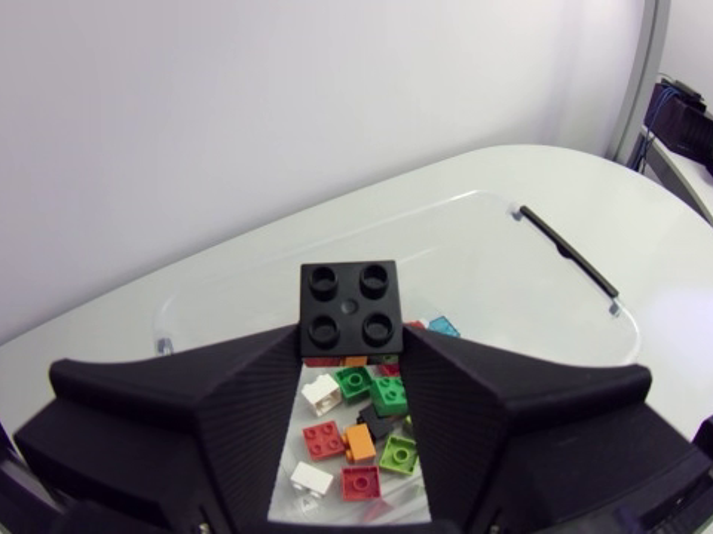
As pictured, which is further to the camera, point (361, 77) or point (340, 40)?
point (361, 77)

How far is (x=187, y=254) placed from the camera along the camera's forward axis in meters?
0.476

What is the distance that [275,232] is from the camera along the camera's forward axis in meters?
0.496

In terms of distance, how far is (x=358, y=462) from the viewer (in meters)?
0.261

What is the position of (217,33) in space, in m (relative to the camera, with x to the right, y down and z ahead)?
(-0.161, -0.268, 0.296)

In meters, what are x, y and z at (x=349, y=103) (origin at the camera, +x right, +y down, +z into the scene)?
(-0.009, -0.244, 0.460)

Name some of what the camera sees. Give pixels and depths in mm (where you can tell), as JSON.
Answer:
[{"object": "black brick", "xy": [351, 307], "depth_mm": 105}, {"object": "clear container", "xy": [483, 203]}]

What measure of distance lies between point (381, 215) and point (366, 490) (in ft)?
1.268

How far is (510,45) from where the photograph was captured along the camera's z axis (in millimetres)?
535

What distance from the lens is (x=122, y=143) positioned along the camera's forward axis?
31.7cm

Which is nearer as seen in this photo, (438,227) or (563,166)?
(438,227)

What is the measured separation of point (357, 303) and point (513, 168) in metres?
0.640

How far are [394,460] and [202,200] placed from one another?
1.329ft

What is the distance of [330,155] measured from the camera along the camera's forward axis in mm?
508

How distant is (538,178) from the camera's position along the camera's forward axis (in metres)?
0.591

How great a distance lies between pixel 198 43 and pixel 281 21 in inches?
4.20

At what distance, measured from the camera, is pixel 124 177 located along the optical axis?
0.346 m

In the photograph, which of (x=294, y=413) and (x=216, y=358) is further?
(x=294, y=413)
